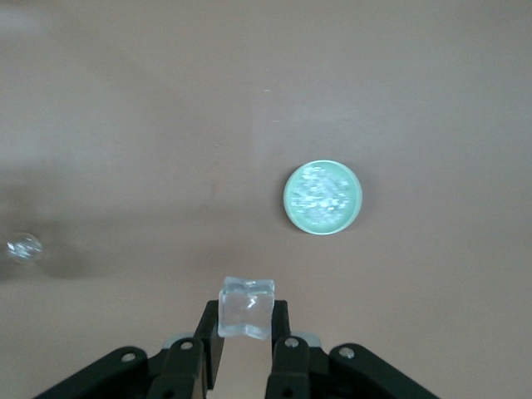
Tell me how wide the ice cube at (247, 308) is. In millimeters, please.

24mm

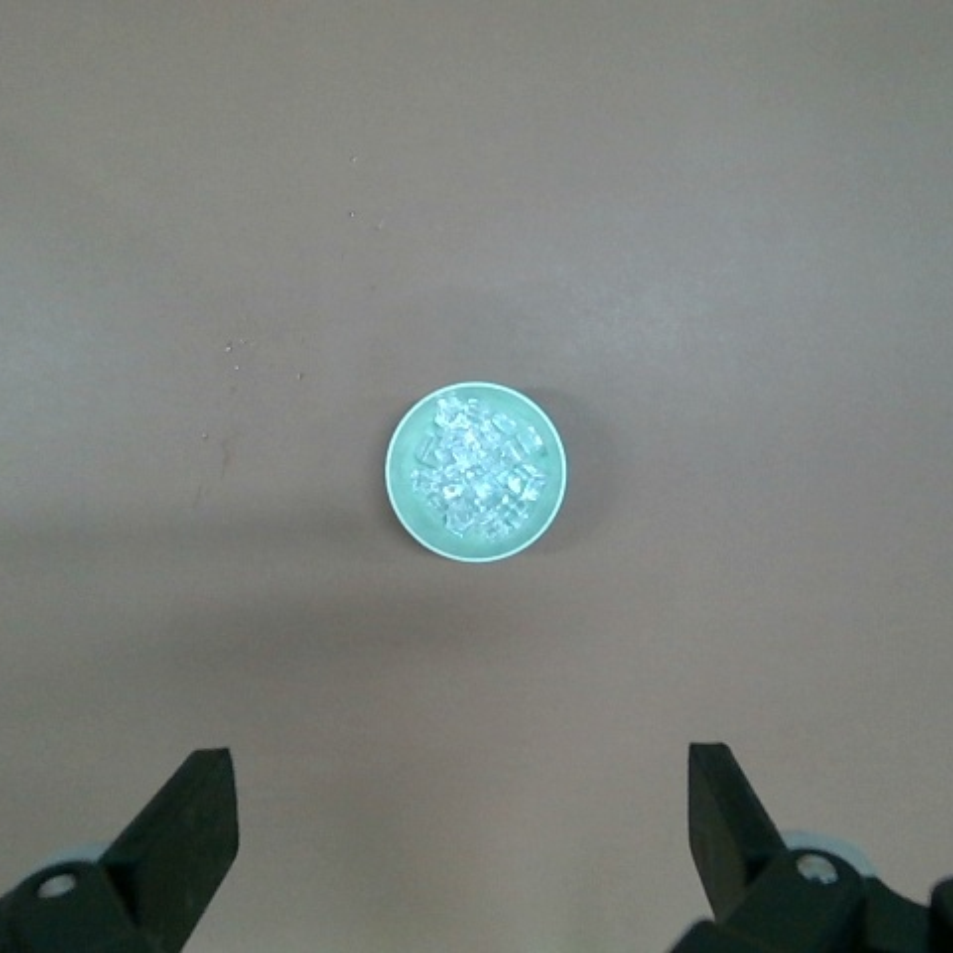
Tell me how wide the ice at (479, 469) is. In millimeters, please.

102mm

